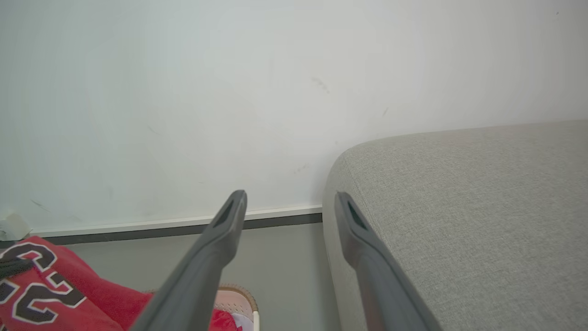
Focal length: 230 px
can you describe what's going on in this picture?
two dark gripper fingers reach into view in front of a white wall with a few scuff marks. a grey fabric piece of furniture fills the right side, and red cloth with black and white lettering or numbers is at the lower left. part of a round, light-coloured container with some red in it shows at the bottom, on a grey floor.

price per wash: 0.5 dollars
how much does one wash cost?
0.5 dollars

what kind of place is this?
indoors, by a plain white wall

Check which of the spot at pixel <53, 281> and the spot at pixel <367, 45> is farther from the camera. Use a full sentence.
Ranking the spot at pixel <53, 281> and the spot at pixel <367, 45> by depth, the farther comes out as the spot at pixel <367, 45>.

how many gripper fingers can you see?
there are two gripper fingers in view.

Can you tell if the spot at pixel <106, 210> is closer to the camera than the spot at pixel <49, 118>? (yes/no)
no

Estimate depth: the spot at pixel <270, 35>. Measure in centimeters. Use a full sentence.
The camera sees the spot at pixel <270, 35> at a depth of 45.7 cm.

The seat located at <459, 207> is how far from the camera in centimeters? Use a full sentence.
The estimated depth of the seat located at <459, 207> from the camera is 24.8 cm.

